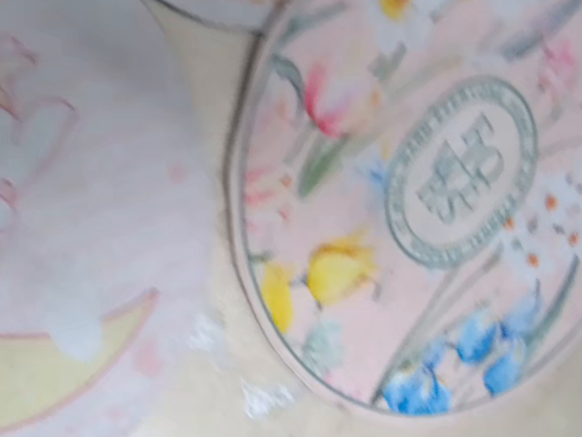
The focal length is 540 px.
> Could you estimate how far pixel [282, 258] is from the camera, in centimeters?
The camera is 18.5cm from pixel [282, 258].
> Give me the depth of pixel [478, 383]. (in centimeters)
Roughly 23.4cm.
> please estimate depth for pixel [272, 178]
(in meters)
0.179m or so.
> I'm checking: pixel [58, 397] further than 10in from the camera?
No
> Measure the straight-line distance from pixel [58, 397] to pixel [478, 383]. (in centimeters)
That's roughly 16.2cm.
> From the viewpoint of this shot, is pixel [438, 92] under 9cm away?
No
